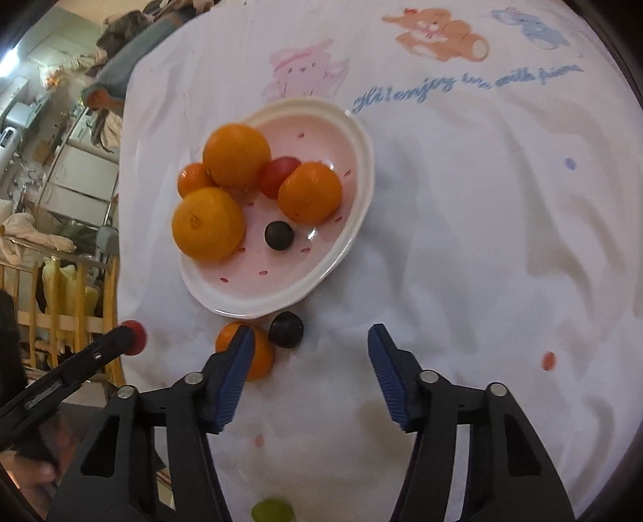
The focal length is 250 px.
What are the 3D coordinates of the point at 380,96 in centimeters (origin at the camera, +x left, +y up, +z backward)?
(-5.8, 14.4, -16.7)

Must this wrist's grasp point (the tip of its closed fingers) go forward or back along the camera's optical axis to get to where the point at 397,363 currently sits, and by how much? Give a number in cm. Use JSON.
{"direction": "back", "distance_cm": 4.2}

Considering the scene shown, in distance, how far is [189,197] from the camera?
0.180 metres

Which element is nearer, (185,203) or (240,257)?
(185,203)

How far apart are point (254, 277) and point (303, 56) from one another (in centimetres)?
27.8

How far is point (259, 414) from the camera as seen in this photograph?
0.162 meters

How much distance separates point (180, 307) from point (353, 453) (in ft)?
0.658

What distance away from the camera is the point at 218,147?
0.175 m

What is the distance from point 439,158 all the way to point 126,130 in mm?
504

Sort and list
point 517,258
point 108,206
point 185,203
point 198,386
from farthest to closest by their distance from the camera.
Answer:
point 108,206 → point 185,203 → point 517,258 → point 198,386

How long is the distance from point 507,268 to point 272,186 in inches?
6.79

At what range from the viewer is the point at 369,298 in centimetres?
14.9

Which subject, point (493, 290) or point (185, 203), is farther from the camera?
point (185, 203)

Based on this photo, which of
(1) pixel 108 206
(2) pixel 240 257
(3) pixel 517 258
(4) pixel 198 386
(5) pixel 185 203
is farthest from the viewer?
(1) pixel 108 206

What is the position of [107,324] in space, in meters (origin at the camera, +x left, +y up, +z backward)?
(1.205, -0.339, -1.065)

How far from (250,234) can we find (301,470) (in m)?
0.193

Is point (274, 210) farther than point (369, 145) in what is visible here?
Yes

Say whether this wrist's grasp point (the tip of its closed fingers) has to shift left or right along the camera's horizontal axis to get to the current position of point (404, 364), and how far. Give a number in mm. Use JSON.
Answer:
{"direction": "right", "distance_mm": 35}

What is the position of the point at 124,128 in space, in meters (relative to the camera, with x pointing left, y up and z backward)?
(0.359, 0.266, -0.316)

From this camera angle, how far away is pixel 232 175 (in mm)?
183

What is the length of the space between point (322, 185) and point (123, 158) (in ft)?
1.381

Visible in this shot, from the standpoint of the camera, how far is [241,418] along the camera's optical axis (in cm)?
16.7

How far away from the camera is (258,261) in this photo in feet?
0.659

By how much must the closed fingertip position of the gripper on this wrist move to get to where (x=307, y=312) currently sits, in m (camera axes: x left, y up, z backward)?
(0.004, 0.006, -0.036)

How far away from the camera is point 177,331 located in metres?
0.217

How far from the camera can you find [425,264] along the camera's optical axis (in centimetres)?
13.5

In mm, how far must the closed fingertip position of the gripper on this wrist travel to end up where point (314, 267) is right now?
50
